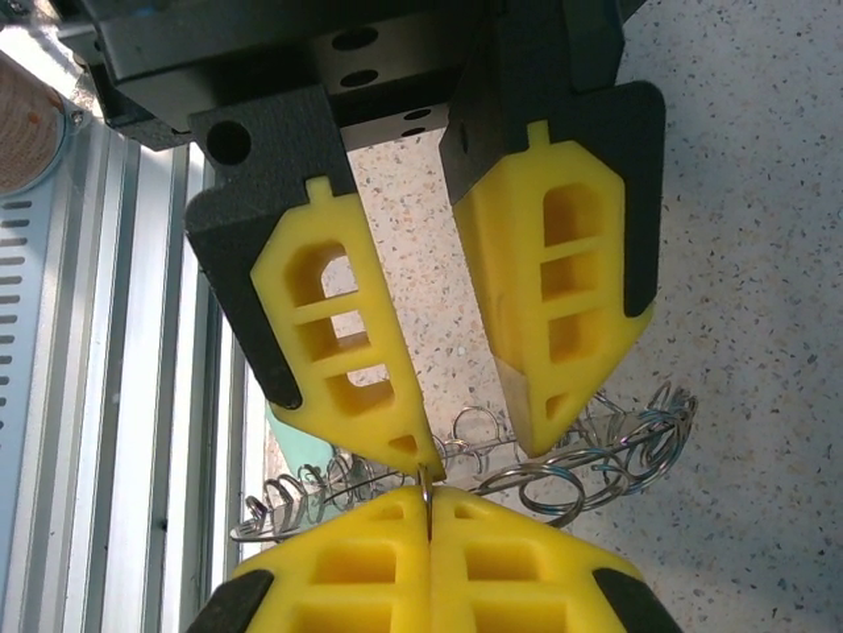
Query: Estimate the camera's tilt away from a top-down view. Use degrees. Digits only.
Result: 13
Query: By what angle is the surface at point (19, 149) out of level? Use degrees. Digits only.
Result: 90
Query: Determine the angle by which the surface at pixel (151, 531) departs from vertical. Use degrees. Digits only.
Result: 90
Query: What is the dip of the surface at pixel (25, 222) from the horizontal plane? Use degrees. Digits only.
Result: 1
